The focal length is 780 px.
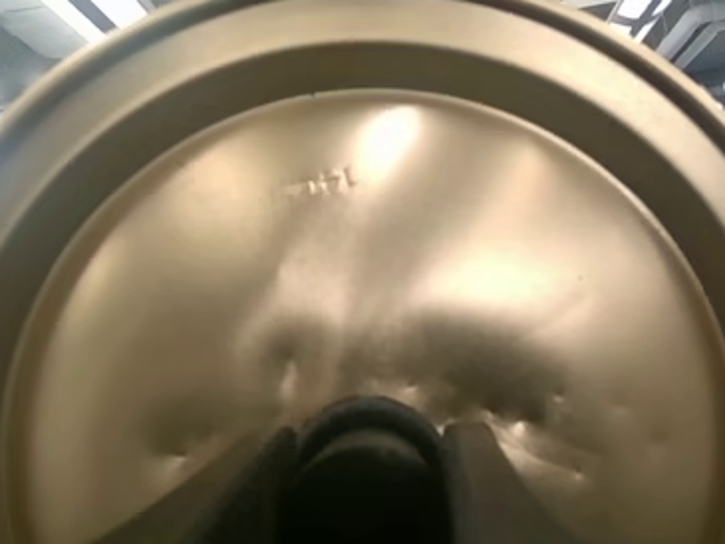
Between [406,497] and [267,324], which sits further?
[267,324]

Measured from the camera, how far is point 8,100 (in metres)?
3.391

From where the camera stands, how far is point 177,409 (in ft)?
0.489

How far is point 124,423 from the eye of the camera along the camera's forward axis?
150 mm

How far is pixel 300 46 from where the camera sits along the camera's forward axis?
0.486ft

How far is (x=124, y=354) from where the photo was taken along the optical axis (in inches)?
5.92

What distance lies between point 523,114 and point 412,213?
2.9cm

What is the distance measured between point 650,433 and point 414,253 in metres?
0.057

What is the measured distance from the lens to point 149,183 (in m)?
0.153

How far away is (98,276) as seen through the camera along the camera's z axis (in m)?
0.152

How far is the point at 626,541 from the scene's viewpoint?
0.143 metres

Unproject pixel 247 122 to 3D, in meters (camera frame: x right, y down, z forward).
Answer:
(-0.022, -0.029, 0.153)

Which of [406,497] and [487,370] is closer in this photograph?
[406,497]

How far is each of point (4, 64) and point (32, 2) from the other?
759mm

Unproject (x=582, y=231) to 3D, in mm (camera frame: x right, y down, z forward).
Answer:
(43, -8, 147)

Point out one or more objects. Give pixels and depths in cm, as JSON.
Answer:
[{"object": "lid", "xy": [412, 211], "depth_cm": 14.8}]

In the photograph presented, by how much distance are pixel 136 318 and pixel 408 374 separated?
52 millimetres
